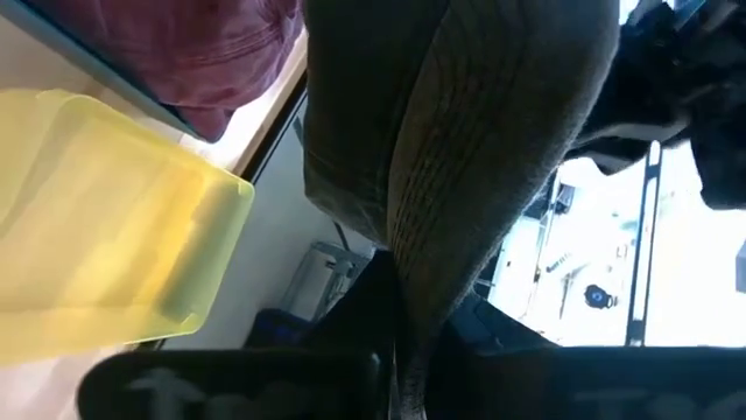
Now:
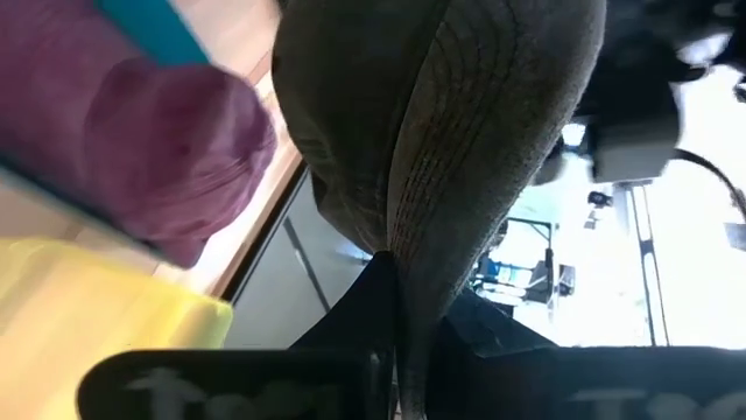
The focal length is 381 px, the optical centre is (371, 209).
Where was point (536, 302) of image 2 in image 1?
[531, 218]
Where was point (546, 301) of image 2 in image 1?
[540, 217]
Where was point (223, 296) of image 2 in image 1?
[244, 174]
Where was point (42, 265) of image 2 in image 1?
[68, 123]
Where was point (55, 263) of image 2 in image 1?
[80, 122]
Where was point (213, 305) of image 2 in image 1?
[235, 182]
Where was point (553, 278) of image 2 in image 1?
[551, 196]
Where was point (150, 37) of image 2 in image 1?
out of view
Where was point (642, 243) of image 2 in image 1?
[649, 167]
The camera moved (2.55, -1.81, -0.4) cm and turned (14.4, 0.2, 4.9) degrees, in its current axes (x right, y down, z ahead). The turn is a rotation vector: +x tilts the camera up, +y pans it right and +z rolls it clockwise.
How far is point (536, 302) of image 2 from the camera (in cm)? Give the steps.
In image 1: (531, 218)
Lens distortion: small
Corrected for the turn = (531, 218) rotated by (-14.4, -0.2, -4.9) degrees = (539, 302)
Shift in x = 539 - 536 = 3 px, too small to triangulate
Estimated depth ~ 359.9 cm
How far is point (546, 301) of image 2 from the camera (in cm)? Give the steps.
In image 1: (540, 217)
Lens distortion: small
Corrected for the turn = (540, 217) rotated by (-14.4, -0.2, -4.9) degrees = (548, 300)
Shift in x = 548 - 546 = 2 px, too small to triangulate
Estimated depth ~ 356.4 cm
